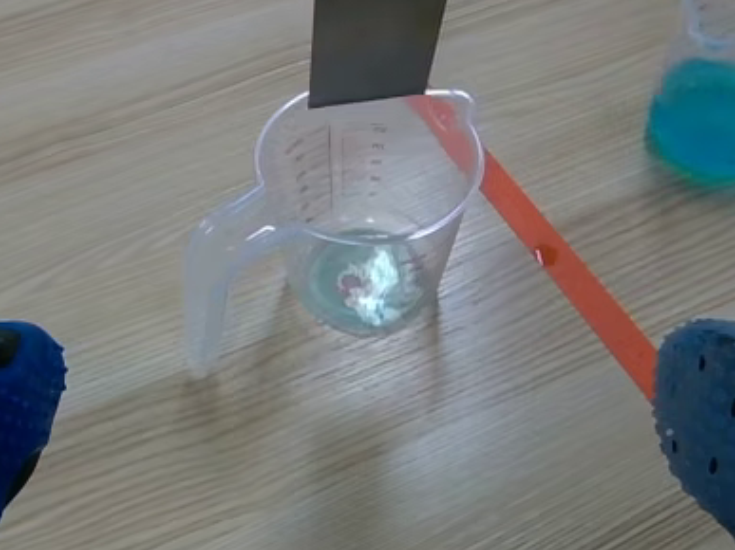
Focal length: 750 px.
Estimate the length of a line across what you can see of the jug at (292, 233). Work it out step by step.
Physical size ≈ 10.3 cm
Endpoints: (195, 235), (457, 231)
Size in the image = √((457 − 195)² + (235 − 231)²) = 262 px
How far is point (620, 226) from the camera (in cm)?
38.9
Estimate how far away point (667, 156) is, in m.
0.41
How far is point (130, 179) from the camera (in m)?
0.42
